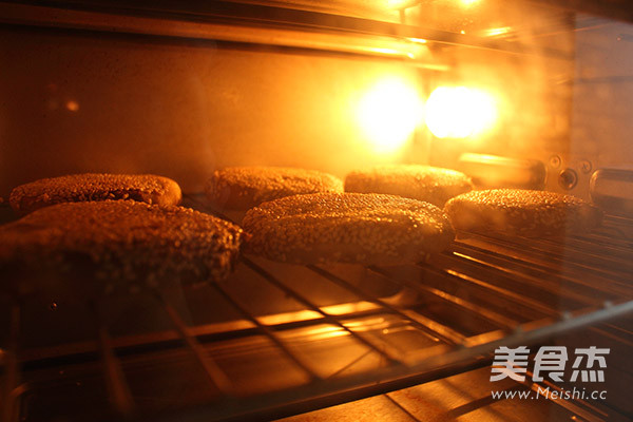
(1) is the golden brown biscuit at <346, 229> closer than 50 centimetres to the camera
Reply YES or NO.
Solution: YES
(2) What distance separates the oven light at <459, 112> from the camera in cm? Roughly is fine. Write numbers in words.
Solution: forty-three centimetres
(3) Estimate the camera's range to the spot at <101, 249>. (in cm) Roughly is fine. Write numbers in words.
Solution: twenty-five centimetres
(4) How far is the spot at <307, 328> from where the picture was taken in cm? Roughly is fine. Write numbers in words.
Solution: thirty-seven centimetres
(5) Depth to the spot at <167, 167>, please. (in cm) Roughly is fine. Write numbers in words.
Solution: thirty-eight centimetres
